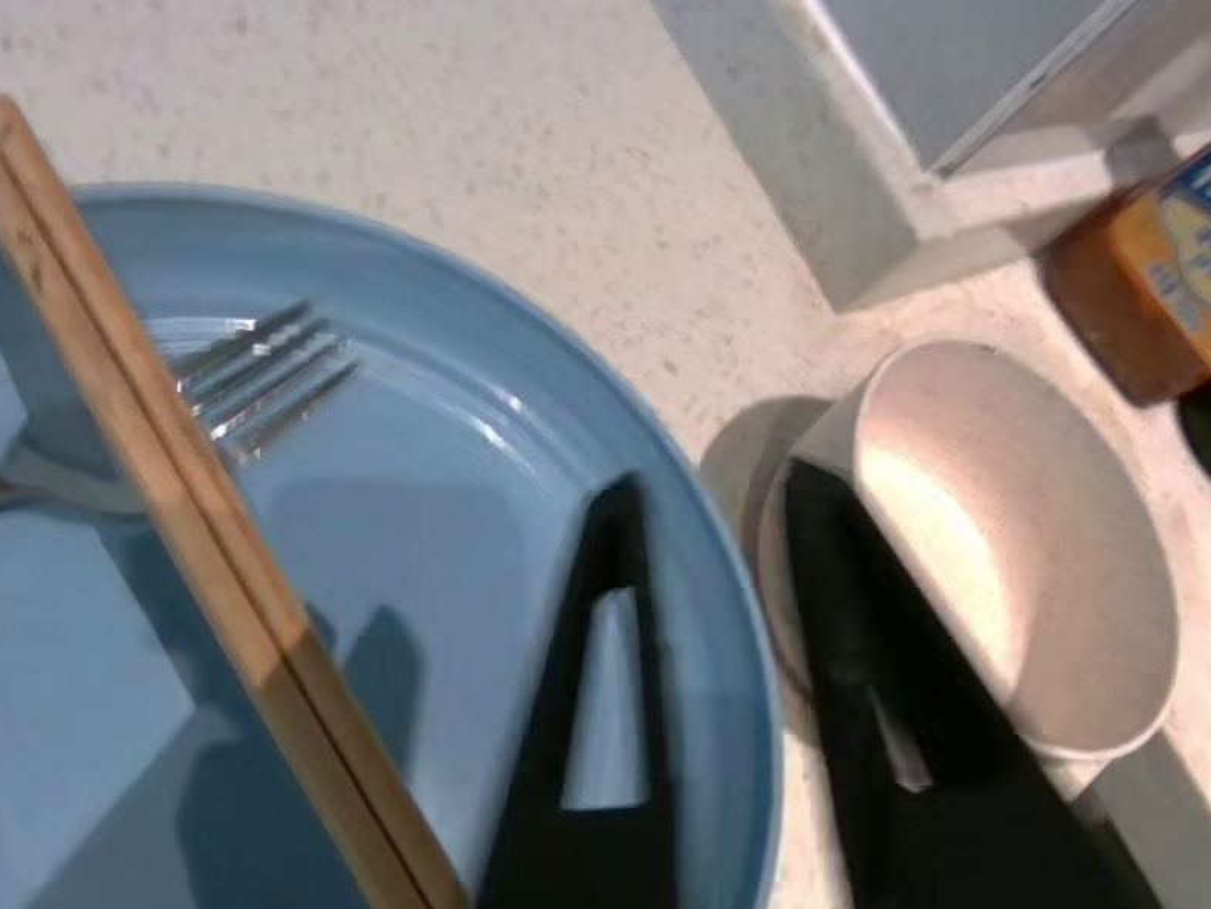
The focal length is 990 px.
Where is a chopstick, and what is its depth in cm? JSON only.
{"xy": [246, 599], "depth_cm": 16.3}
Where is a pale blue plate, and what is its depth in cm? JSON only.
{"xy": [16, 900], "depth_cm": 15.3}
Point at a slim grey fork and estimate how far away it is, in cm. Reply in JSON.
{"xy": [254, 384], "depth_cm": 19.3}
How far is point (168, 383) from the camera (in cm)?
17.2
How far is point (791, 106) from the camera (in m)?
0.296
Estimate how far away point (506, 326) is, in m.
0.218
